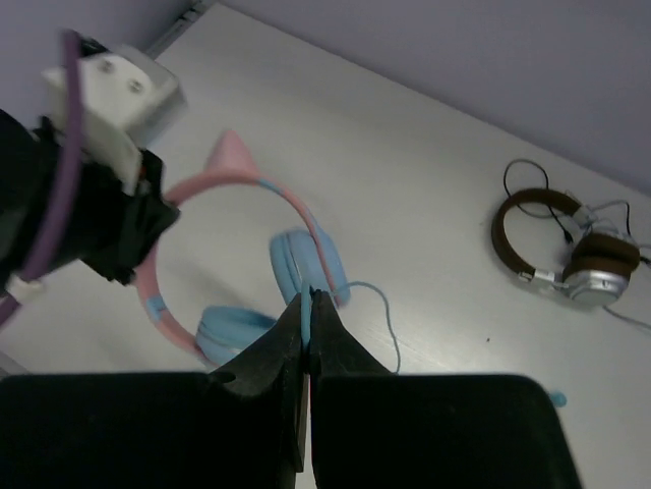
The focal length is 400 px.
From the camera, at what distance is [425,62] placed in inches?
26.11

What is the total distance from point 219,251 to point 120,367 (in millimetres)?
196

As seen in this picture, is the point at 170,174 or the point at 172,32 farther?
the point at 172,32

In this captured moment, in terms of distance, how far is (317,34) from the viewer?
0.730 metres

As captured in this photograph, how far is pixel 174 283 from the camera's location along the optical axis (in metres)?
0.556

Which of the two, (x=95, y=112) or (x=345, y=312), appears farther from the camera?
(x=345, y=312)

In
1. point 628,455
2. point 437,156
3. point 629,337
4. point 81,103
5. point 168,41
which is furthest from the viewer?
point 168,41

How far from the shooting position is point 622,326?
21.84 inches

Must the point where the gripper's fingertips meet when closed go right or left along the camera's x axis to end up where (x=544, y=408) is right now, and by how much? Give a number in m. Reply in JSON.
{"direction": "right", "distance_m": 0.023}

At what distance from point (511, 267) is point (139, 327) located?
51.8 centimetres

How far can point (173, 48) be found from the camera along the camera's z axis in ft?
2.412

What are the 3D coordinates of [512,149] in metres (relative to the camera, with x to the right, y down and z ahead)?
(0.310, -0.165, 0.671)

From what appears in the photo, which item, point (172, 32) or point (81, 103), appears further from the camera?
point (172, 32)

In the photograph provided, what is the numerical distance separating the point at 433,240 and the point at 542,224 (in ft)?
0.576

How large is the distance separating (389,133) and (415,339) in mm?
342

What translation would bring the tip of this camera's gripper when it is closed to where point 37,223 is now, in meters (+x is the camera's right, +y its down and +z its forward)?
(-0.111, -0.029, 0.010)

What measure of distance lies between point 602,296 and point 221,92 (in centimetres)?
66.5

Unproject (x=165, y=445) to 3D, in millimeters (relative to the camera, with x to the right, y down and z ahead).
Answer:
(-12, 15, 30)

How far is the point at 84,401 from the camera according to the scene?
0.032 m

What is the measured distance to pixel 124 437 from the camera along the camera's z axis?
0.030 m

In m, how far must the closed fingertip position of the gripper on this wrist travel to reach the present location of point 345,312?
0.407

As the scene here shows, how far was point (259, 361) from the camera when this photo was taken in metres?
0.083

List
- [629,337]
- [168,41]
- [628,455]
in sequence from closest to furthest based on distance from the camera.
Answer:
[628,455]
[629,337]
[168,41]

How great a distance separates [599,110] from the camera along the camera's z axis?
22.82 inches

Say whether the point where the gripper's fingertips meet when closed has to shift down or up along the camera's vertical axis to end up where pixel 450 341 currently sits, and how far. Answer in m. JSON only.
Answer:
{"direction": "down", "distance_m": 0.107}

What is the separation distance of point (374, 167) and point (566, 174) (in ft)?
1.037

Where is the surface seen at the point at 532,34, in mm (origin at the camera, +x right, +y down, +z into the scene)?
(280, -292, 544)
